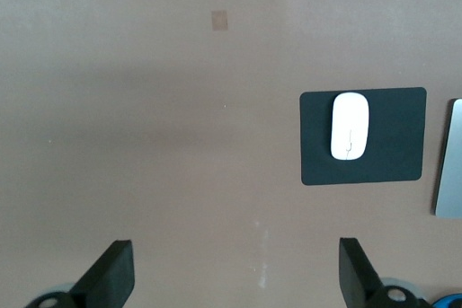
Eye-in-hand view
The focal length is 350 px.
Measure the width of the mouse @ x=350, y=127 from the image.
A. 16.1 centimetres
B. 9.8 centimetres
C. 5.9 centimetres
C
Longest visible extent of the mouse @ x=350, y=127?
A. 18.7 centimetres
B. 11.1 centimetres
B
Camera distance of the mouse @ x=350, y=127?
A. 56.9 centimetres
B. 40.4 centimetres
A
